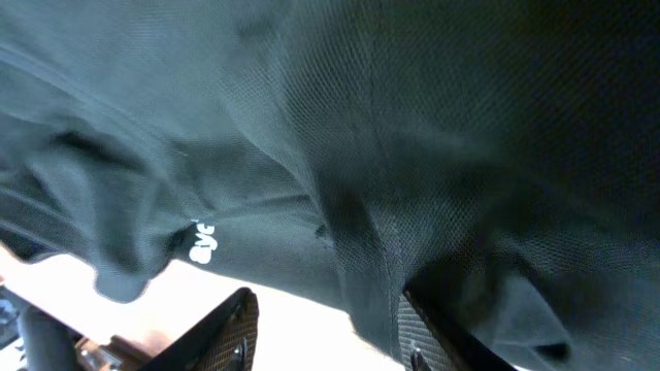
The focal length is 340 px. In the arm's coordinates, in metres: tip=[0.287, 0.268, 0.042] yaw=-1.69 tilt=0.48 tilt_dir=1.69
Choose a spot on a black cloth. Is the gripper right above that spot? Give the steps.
Black cloth: pixel (399, 142)
Where the gripper would land: (351, 266)
Offset right in the image ≈ 0.010 m
Offset up in the image ≈ 0.044 m
Image right, in the arm's axes = (cos(yaw), sin(yaw)) = (cos(-1.69), sin(-1.69)) = (-0.119, -0.993)
Image up, in the arm's axes = (-sin(yaw), cos(yaw)) = (0.993, -0.119)
Move = offset right · image right + offset up · image up = 0.010 · (-0.119, -0.993) + 0.044 · (0.993, -0.119) = (0.043, -0.015) m
Target = tip + move = (0.287, 0.268) + (0.043, -0.015) = (0.330, 0.253) m
Distance to move = √(0.043² + (-0.015)²) = 0.046 m
Lined up (within 0.02 m)? 0.046 ≥ 0.02, so no
